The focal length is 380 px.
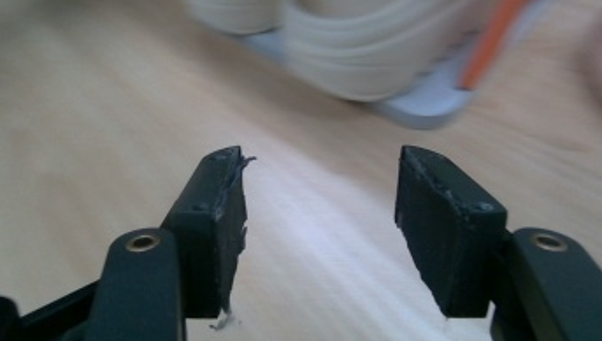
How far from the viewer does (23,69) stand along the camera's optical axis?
0.320 metres

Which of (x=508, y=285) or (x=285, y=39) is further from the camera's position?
(x=285, y=39)

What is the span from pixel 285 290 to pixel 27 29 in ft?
1.201

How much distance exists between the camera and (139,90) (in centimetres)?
28.0

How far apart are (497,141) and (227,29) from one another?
0.621ft

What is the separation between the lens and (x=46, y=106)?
0.942ft

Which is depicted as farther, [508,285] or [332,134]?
[332,134]

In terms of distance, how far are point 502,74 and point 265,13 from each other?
160 millimetres

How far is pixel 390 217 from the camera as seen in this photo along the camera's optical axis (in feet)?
0.645

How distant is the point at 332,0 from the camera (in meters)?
0.228

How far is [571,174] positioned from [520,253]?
0.159 meters

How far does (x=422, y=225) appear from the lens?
0.092 metres

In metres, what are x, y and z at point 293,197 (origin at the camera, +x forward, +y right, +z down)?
(0.211, -0.004, 0.015)

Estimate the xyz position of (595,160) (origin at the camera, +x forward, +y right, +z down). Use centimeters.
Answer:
(19.7, 15.0, -0.5)

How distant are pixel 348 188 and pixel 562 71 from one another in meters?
0.150

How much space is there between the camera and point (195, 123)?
0.252 m

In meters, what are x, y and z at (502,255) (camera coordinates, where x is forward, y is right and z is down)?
(0.075, 0.039, 0.016)

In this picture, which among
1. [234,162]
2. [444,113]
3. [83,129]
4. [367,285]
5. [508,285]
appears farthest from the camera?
[83,129]

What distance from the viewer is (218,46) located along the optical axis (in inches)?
11.57

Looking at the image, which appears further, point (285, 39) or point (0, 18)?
point (0, 18)

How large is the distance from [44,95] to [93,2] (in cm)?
12.6

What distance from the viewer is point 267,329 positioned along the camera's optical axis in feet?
0.578

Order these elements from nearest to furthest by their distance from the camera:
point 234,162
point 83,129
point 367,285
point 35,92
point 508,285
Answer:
point 508,285 → point 234,162 → point 367,285 → point 83,129 → point 35,92
